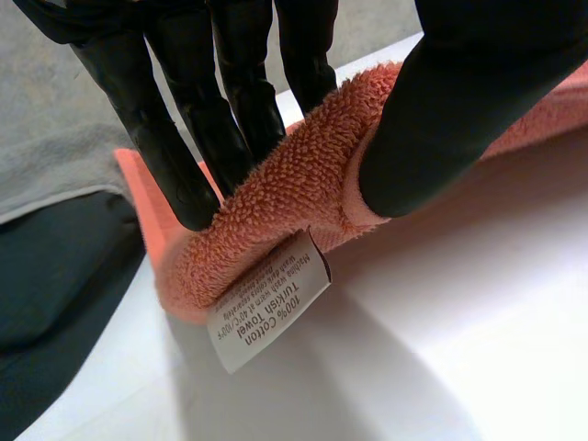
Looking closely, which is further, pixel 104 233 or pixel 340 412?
pixel 104 233

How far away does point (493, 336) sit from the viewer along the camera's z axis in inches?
6.41

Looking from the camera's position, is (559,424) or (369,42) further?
(369,42)

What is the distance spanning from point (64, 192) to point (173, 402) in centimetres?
17.8

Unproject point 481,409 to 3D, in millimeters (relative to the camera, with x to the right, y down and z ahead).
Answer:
(74, 74, 142)

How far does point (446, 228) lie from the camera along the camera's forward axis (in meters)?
0.222

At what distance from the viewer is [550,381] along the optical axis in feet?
0.468

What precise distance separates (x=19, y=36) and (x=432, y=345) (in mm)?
651

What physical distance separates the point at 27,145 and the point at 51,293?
0.638 feet

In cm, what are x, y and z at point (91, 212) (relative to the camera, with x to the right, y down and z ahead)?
(-14.7, -0.8, 26.0)

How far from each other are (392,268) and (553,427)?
0.323 feet

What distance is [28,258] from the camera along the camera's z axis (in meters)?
0.227

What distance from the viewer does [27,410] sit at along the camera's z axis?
0.613ft

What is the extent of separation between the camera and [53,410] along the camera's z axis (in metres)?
0.190

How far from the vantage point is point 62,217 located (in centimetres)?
24.9

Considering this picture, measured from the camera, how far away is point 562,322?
0.161 meters

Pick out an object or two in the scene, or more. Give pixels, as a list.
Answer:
- white care label (265,312)
